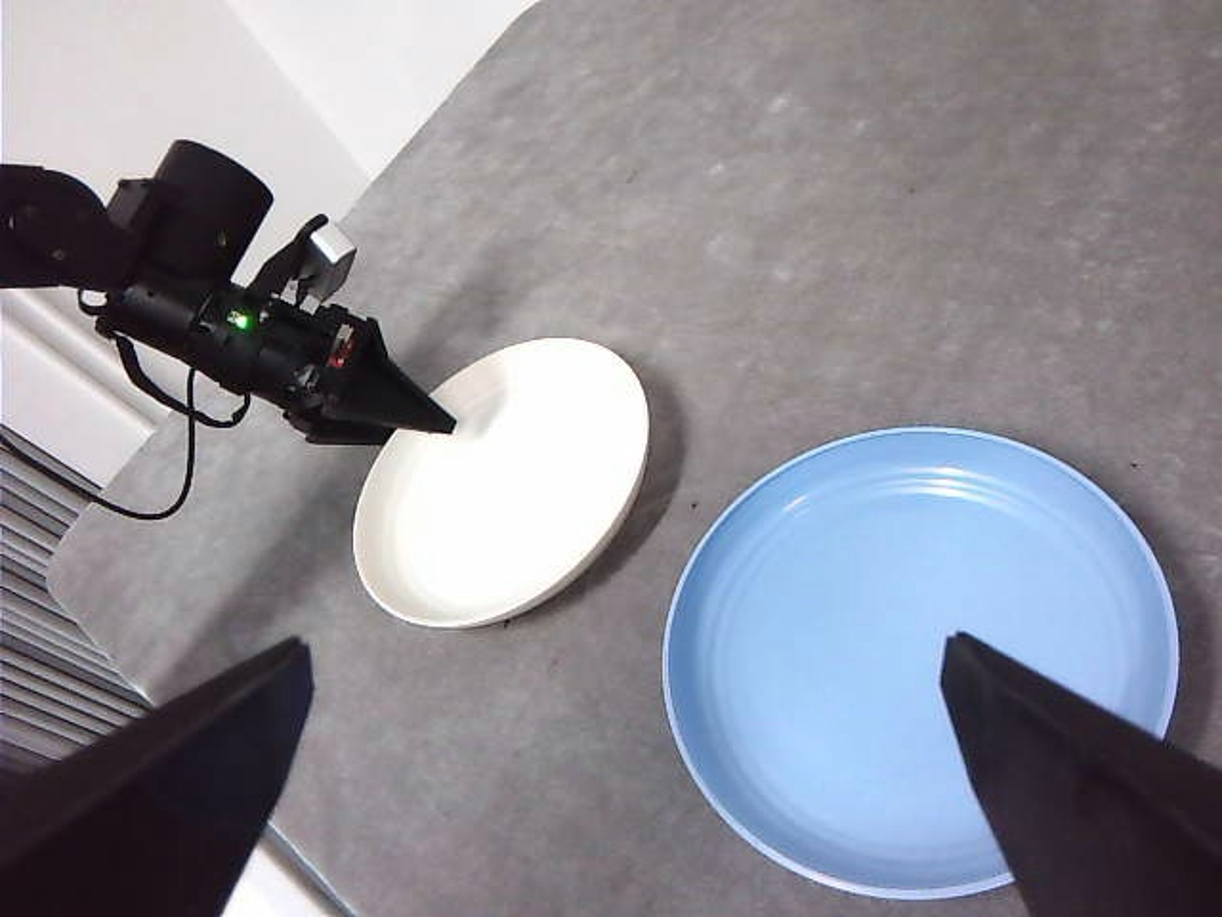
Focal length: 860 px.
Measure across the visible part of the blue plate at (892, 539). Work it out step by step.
Actual size ≈ 19.8 cm
Opposite edges: (731, 826), (1089, 481)
Size in pixels = √((1089 - 731)² + (826 - 481)²) = 497 px
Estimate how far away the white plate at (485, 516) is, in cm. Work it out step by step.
Actual size ≈ 19.3 cm
Opposite edges: (387, 608), (623, 361)
Size in pixels = √((623 - 387)² + (608 - 361)²) = 342 px
Depth = focal length × actual size / size in pixels = 860 × 19.3 / 342 = 48.5 cm
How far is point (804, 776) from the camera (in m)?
0.350
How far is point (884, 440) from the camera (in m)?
0.401
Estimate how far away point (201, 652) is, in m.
0.569
